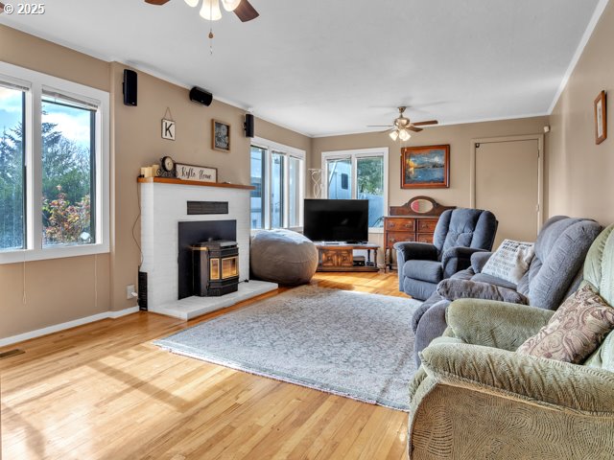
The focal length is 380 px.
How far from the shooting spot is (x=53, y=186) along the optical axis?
3.18 m

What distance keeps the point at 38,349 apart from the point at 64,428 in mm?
1291

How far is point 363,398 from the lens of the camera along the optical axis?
2.10 metres

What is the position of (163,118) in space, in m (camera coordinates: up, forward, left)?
(1.20, 4.05, 1.54)

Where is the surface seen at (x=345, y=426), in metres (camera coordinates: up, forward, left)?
(-0.97, 1.85, -0.19)

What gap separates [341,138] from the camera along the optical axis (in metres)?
7.05

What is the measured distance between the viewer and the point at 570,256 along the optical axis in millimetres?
1781

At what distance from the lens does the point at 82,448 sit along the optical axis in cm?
165

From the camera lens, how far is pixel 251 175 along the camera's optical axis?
5.72 m

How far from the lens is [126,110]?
366 cm

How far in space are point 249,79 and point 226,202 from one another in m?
1.47

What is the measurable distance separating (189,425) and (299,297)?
2.62 meters

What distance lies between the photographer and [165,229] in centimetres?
389

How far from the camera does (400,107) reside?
5.10m

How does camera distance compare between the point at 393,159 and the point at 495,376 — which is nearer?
the point at 495,376

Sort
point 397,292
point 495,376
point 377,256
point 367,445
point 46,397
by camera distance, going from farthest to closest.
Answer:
point 377,256 → point 397,292 → point 46,397 → point 367,445 → point 495,376

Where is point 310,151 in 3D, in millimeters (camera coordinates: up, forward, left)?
(1525, 7336, -65)

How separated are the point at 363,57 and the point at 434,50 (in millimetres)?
619

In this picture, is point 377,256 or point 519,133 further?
point 377,256

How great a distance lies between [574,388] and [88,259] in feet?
12.0

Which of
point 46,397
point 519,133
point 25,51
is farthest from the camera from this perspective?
point 519,133

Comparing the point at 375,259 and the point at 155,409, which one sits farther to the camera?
the point at 375,259

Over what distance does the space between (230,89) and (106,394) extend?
3.50m
